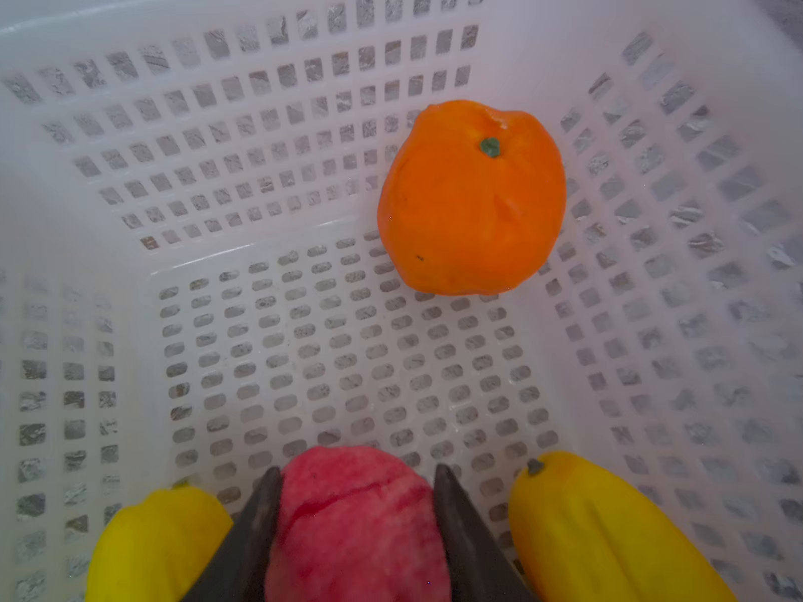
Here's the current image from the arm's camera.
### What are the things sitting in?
Basket

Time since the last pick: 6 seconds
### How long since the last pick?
It has been 6 seconds since the last pick.

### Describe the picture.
A gripper holds a pinkish-red object in a white perforated plastic basket, with an orange fruit and two yellow objects around it.

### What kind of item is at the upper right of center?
Fruit

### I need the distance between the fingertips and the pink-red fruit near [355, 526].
2.0 centimeters.

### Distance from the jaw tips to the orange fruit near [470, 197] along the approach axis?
5.5 centimeters.

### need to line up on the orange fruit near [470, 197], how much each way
Right by 4.1 centimeters; up by 6.3 centimeters.

